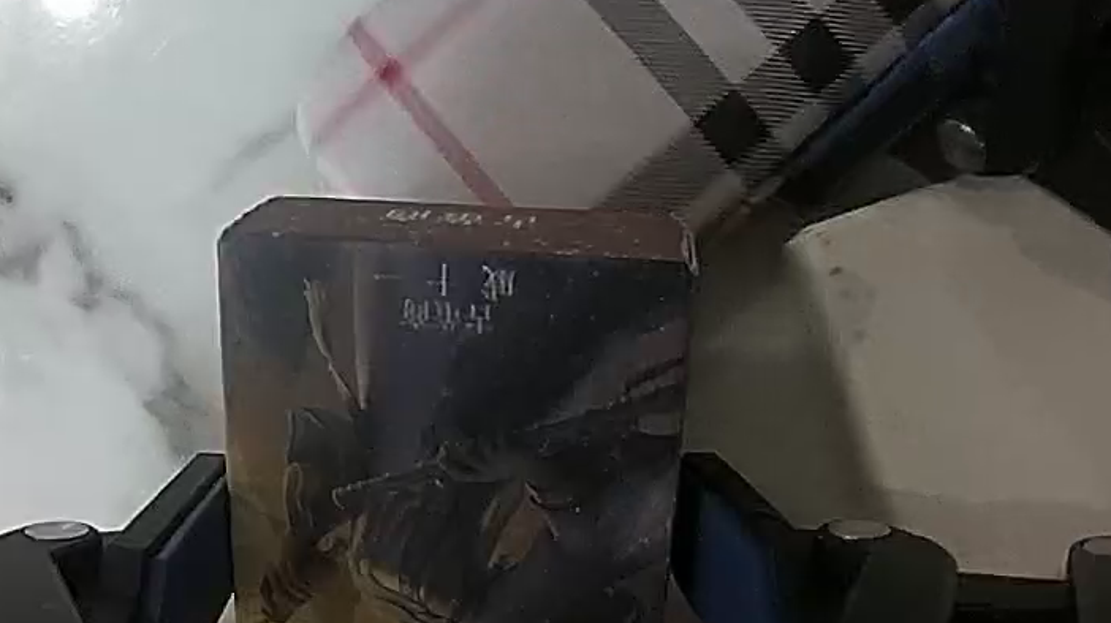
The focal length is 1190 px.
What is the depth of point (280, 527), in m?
0.128
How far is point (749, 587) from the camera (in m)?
0.112
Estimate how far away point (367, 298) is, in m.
0.125
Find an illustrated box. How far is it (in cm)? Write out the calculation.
Pixel: (456, 522)
Edge pixels: (227, 497), (673, 515)
Size in the image = √((673 - 227)² + (515 - 497)²) = 446 px
Physical size ≈ 5.0 cm
Distance from the camera = focal length · physical size / size in the image = 1190 · 5.0 / 446 = 13.3 cm
